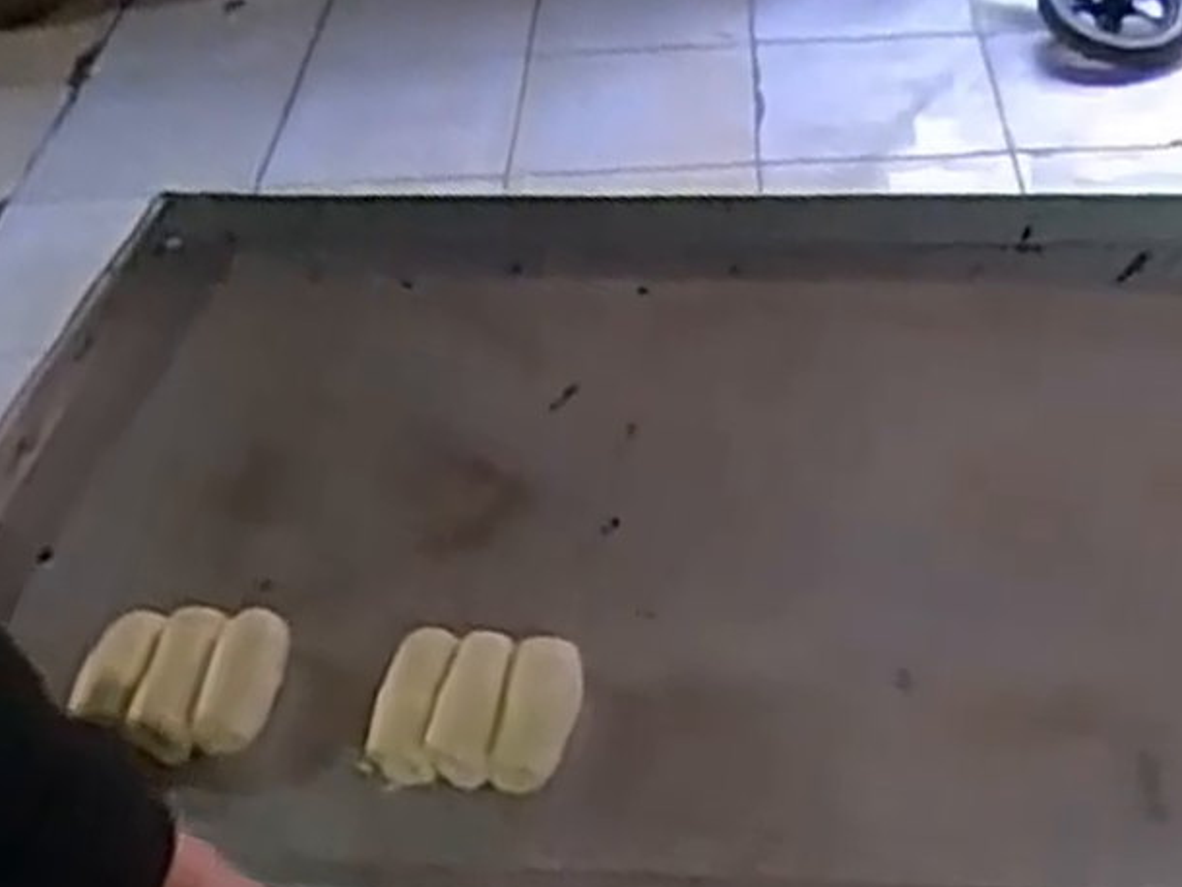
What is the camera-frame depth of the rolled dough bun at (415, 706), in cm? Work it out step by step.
Edge pixels: (425, 626), (396, 786)
True size across the view ≈ 6.5 cm
Size in the image = sqrt((425 - 396)^2 + (786 - 626)^2) = 163 px
Focal length ≈ 1550 px
Depth = focal length * true size / size in the image = 1550 * 6.5 / 163 = 61.8 cm
